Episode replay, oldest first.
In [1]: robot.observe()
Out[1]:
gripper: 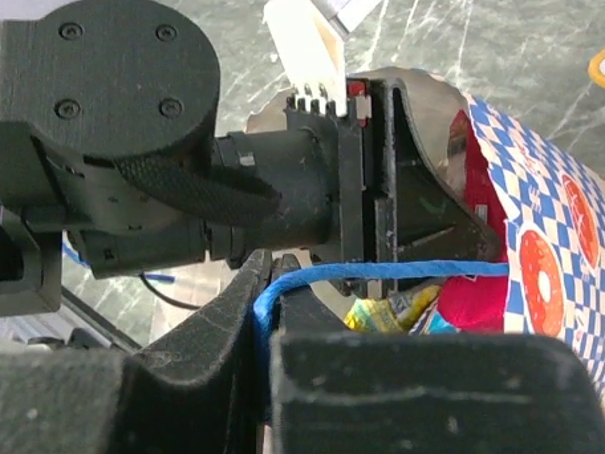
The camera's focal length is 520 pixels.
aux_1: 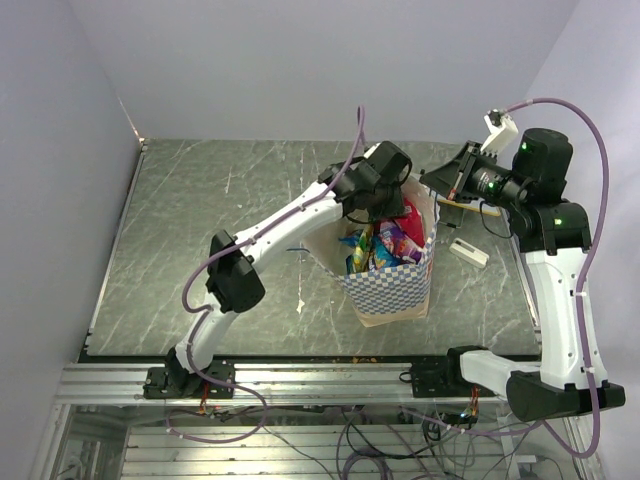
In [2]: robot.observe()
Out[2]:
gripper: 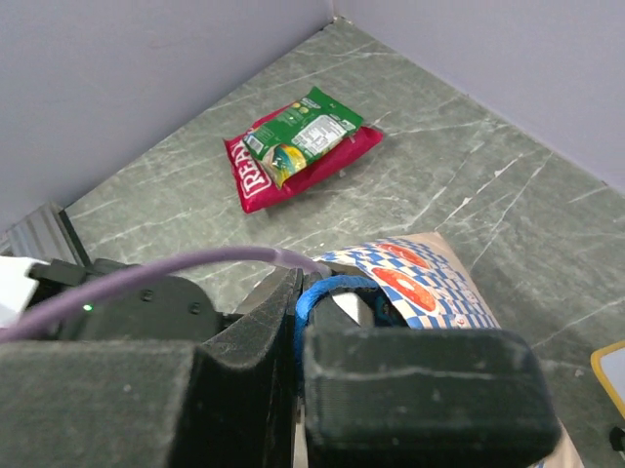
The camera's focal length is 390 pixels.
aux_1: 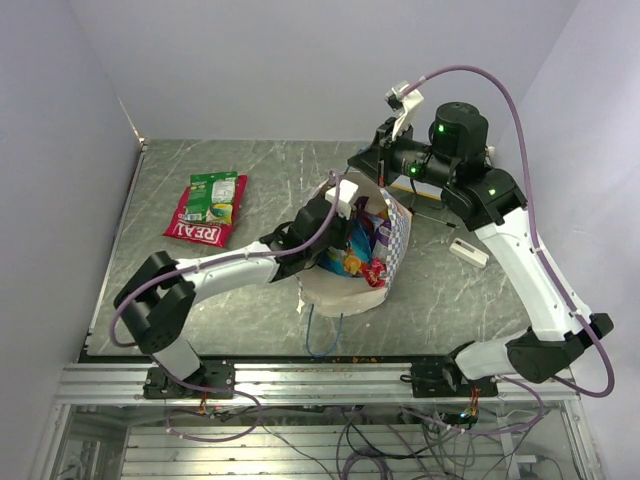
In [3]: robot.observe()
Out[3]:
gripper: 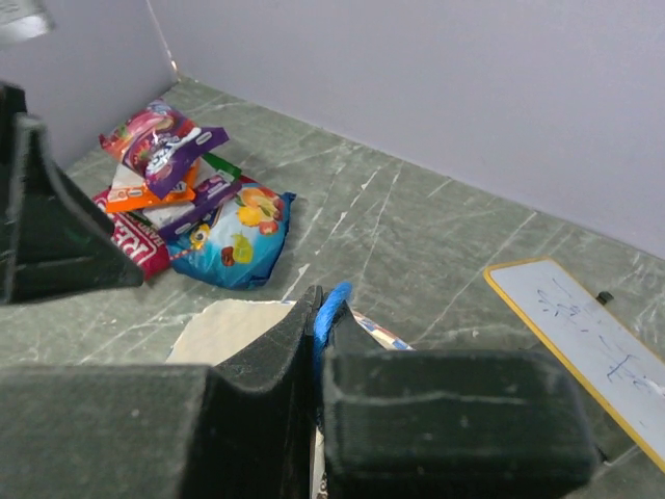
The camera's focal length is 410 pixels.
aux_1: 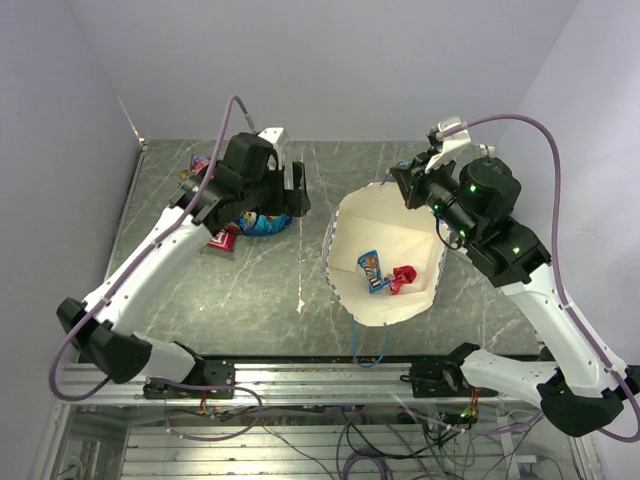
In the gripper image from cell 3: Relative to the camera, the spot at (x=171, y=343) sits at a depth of 56 cm.
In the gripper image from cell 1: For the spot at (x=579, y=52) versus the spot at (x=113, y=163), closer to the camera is the spot at (x=113, y=163).
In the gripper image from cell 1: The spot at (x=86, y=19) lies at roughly 15 cm from the camera.
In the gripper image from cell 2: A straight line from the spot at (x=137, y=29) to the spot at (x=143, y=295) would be 61 cm long.
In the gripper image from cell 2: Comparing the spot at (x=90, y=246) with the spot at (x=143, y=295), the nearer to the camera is the spot at (x=143, y=295).
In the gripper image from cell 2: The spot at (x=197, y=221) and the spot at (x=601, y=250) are 62 cm apart.
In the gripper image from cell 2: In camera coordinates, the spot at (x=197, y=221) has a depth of 67 cm.
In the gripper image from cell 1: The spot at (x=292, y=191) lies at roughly 22 cm from the camera.
